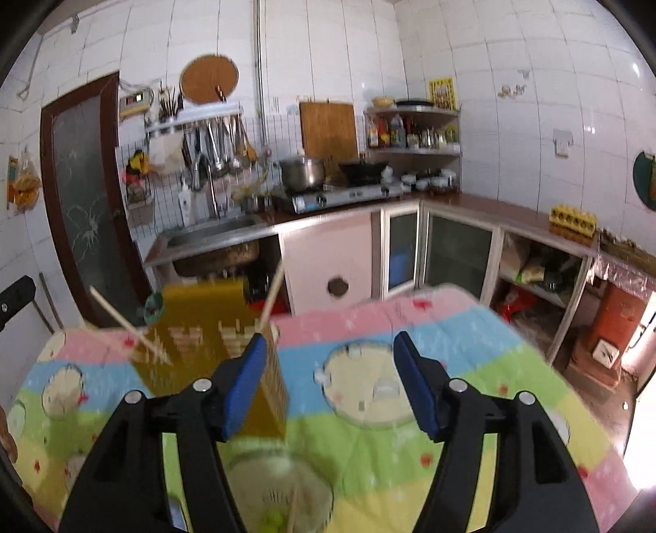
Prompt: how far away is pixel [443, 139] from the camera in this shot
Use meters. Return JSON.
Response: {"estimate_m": 1.560}

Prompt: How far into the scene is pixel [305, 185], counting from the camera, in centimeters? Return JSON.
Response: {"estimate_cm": 126.4}

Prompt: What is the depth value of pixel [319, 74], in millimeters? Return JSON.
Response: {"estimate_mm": 1412}

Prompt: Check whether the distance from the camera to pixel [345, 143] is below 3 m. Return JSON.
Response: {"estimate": true}

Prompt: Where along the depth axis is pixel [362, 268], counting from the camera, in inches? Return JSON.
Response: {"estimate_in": 59.1}

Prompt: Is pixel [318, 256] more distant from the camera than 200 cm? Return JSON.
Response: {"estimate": false}

